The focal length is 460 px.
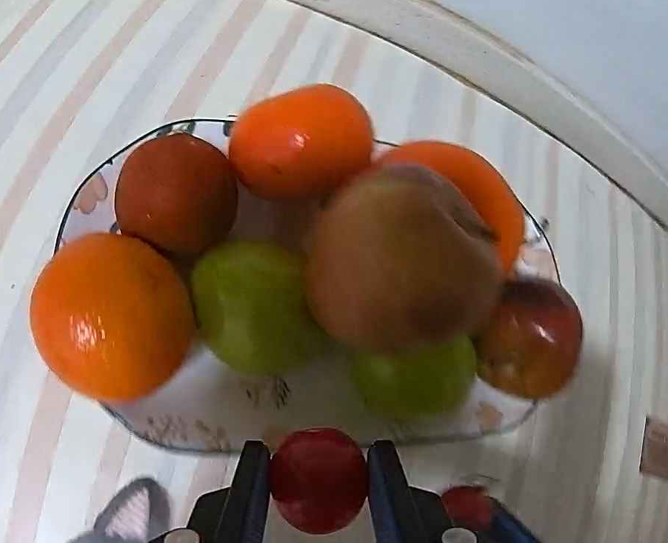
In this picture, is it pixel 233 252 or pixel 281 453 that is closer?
pixel 281 453

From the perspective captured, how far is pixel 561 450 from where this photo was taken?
0.859 feet

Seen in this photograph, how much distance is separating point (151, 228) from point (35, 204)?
0.092 m

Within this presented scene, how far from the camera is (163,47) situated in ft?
0.827

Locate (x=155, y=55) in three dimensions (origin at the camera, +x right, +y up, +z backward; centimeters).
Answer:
(-10.9, 14.0, -24.8)

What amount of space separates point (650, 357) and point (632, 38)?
0.263m

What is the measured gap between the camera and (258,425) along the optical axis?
0.619 feet

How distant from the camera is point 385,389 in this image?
0.606ft

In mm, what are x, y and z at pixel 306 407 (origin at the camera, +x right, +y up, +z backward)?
(-13, -63, -205)

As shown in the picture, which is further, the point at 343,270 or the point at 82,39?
the point at 82,39

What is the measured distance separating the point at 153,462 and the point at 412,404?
0.120m

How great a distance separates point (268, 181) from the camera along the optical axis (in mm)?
181

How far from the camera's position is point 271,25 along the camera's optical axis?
285 millimetres

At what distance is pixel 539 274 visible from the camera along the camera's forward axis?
0.868 feet

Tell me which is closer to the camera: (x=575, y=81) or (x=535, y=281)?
(x=535, y=281)

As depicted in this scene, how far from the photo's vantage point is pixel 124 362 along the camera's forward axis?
13.9cm

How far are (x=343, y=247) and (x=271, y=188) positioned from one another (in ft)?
0.203

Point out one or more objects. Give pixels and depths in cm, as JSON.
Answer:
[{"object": "large reddish apple", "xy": [403, 258], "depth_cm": 12.8}, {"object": "plate", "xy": [503, 420], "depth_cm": 22.4}, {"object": "small red fruit", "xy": [318, 487], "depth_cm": 11.2}]
